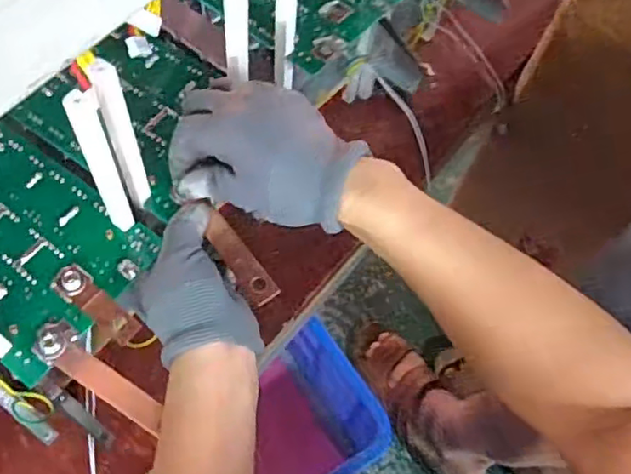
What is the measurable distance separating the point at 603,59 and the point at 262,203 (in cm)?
40.2

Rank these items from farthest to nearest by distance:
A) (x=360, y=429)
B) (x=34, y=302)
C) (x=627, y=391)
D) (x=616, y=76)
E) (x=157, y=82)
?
1. (x=360, y=429)
2. (x=616, y=76)
3. (x=157, y=82)
4. (x=34, y=302)
5. (x=627, y=391)

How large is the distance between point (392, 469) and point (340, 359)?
0.790 feet

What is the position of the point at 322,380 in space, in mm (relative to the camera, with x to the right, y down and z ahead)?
(9, 211, 892)

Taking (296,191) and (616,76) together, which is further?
(616,76)

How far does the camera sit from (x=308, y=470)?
0.946 metres

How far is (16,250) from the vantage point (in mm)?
402

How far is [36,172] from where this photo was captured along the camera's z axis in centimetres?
43.3

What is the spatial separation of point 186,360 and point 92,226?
13.0 centimetres

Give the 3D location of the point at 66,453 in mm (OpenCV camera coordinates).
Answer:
(-210, 183, 486)

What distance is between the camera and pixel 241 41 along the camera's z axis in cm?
43.4

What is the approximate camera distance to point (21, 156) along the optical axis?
43.9 cm

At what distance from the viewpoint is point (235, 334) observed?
1.257ft

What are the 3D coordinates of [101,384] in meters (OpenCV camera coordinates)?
(-0.137, 0.094, 0.373)

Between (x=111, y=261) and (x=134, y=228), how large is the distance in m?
0.030

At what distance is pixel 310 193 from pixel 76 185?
0.606 ft

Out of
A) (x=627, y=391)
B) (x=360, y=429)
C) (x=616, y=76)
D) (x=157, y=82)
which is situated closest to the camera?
(x=627, y=391)

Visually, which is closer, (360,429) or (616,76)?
(616,76)

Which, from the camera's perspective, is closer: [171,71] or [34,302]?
[34,302]

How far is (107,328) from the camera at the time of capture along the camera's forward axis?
0.372 meters

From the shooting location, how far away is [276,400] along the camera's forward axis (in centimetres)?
97.0

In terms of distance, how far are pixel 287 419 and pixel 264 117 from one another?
69.9 cm

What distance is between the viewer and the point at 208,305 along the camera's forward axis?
1.257ft
